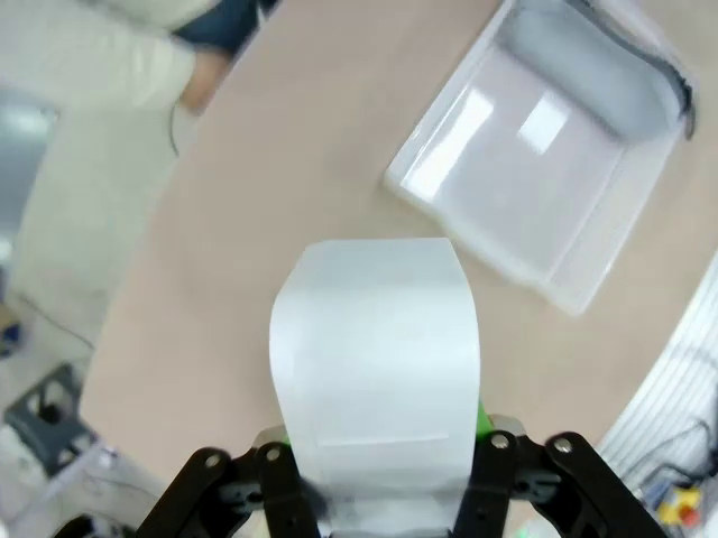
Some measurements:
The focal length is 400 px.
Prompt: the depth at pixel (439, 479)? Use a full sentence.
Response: Pixel (439, 479) is at a depth of 9.8 cm.

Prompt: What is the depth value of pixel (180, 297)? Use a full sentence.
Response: The camera sees pixel (180, 297) at a depth of 41.7 cm.

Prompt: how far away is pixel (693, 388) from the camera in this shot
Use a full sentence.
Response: The scene depth at pixel (693, 388) is 57.2 cm.

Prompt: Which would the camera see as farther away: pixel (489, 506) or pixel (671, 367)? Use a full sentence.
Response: In this photo, of pixel (489, 506) and pixel (671, 367), the more distant one is pixel (671, 367).

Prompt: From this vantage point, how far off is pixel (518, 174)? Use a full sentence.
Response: Pixel (518, 174) sits 38.4 cm from the camera.

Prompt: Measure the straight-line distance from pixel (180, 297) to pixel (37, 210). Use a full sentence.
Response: distance from pixel (180, 297) to pixel (37, 210) is roughly 156.7 cm

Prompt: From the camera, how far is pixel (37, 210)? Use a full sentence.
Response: From where the picture was taken, pixel (37, 210) is about 132.7 cm away.

